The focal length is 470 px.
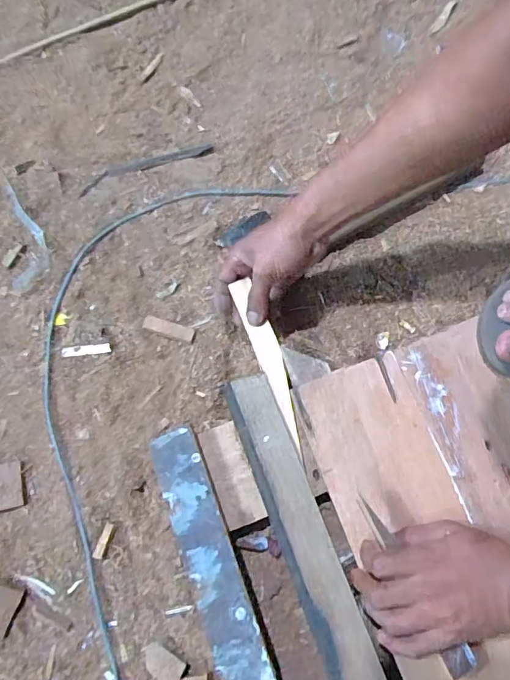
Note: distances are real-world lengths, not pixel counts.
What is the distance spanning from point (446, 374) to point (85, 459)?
1.332 feet

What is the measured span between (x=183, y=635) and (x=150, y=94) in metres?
0.701

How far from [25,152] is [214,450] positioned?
0.499 m

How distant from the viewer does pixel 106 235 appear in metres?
0.623

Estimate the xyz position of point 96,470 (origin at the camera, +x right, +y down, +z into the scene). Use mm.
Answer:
(-178, 147, 531)

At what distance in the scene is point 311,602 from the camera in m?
0.461

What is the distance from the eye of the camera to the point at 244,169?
65.7cm

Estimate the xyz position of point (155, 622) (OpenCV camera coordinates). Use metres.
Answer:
(-0.103, 0.292, 0.488)

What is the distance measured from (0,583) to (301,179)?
601mm

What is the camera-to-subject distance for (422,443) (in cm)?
48.4

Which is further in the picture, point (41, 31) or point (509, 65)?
point (41, 31)

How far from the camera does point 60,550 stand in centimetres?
50.3

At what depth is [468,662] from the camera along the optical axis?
1.359ft

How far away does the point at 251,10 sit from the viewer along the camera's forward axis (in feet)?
2.413

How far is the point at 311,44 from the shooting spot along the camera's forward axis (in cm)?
72.3

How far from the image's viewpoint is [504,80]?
14.27 inches

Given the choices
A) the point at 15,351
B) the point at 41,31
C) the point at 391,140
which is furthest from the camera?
the point at 41,31

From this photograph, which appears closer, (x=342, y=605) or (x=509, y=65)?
(x=509, y=65)

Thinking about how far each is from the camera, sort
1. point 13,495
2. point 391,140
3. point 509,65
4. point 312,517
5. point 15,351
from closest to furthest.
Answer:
point 509,65, point 391,140, point 312,517, point 13,495, point 15,351

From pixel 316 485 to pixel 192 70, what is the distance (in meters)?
0.613

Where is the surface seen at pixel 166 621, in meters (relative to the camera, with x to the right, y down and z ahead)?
(-0.091, 0.291, 0.489)

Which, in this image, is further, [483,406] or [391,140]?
[483,406]

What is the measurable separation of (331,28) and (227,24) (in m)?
0.162
